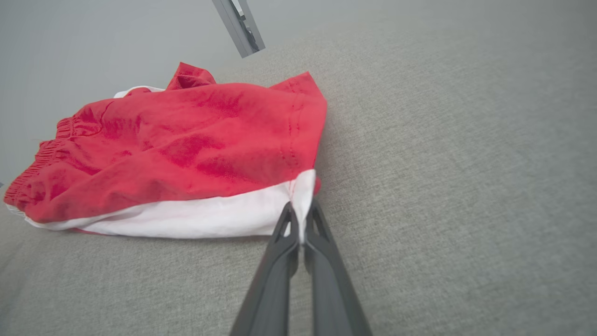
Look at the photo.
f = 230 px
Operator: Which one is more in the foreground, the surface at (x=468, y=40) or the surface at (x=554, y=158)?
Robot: The nearer one is the surface at (x=554, y=158).
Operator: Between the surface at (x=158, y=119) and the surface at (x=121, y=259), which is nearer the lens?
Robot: Pretty sure it's the surface at (x=121, y=259).
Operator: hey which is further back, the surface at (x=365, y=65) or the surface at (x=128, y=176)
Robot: My answer is the surface at (x=365, y=65).
